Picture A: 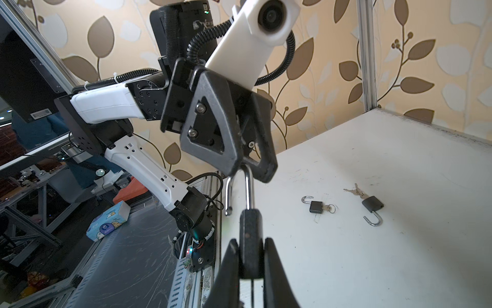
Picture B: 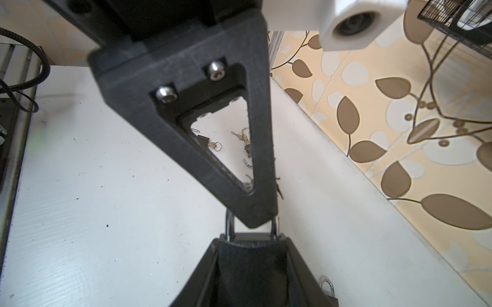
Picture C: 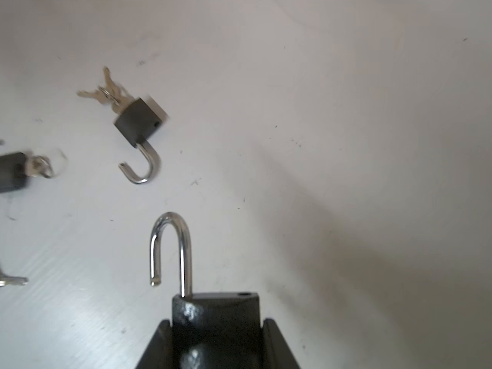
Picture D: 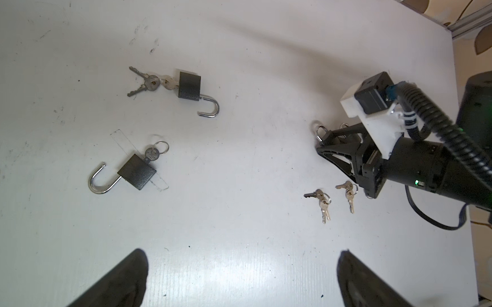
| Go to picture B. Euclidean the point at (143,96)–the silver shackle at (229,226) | 0.072 meters |
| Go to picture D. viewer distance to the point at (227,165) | 0.278 meters |
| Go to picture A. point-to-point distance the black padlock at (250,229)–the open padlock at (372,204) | 0.417 meters |
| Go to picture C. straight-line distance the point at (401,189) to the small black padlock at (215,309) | 0.170 meters |
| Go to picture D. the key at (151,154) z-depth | 0.238 meters |
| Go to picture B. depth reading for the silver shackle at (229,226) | 0.096 meters |
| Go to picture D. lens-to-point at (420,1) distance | 0.523 meters |
